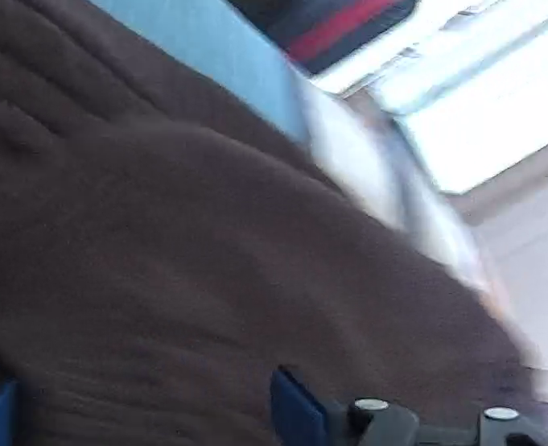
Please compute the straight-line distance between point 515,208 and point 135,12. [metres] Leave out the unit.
1.960
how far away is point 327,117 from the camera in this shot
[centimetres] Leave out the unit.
51.0
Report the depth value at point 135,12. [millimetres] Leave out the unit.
339
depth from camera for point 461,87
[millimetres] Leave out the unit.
2857
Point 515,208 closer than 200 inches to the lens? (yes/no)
Yes.
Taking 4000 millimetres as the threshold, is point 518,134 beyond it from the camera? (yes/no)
No.
